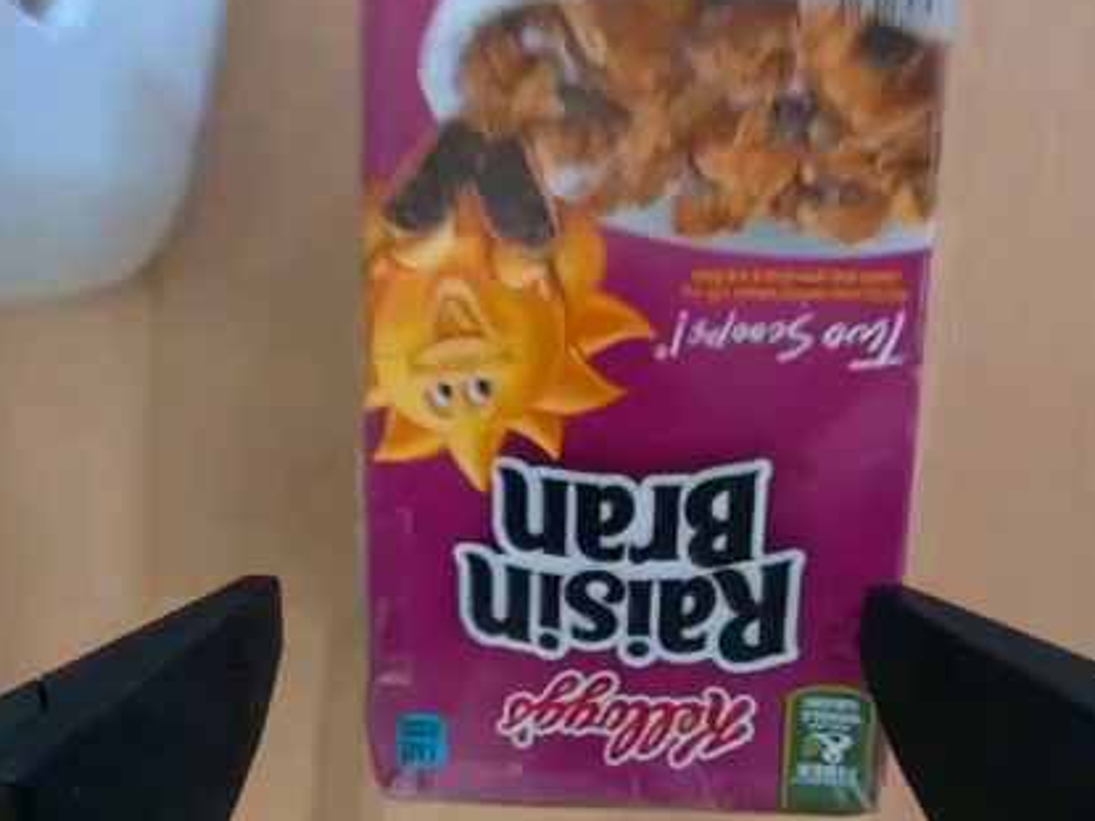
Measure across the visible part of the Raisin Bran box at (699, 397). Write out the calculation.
True size ≈ 6.9 cm
Edge pixels: (366, 394), (917, 400)
Size in the image = √((917 - 366)² + (400 - 394)²) = 551 px
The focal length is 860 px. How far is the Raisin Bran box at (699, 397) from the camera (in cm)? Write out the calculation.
Distance = focal length × true size / size in the image = 860 × 6.9 / 551 = 10.8 cm
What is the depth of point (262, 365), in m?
0.156
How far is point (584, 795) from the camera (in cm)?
11.6
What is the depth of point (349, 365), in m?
0.155
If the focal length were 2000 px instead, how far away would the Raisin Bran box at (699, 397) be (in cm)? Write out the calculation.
Distance = focal length × true size / size in the image = 2000 × 6.9 / 551 = 25.0 cm
